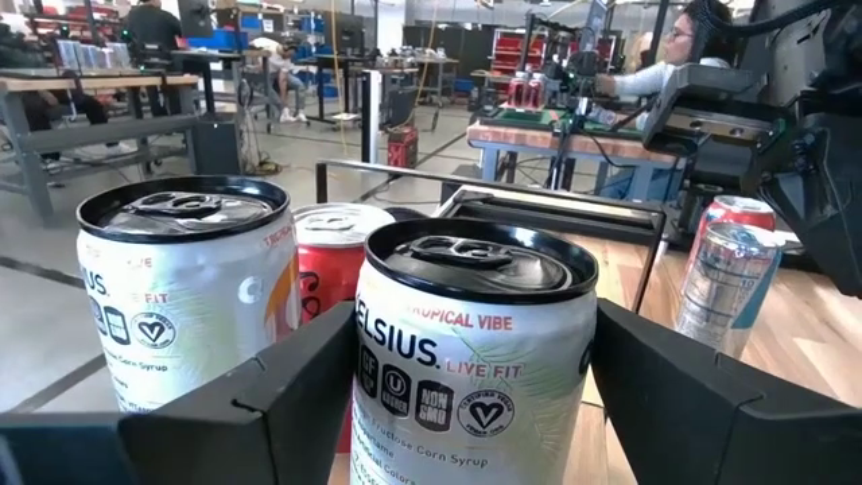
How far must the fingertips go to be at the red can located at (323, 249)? 9.7 cm
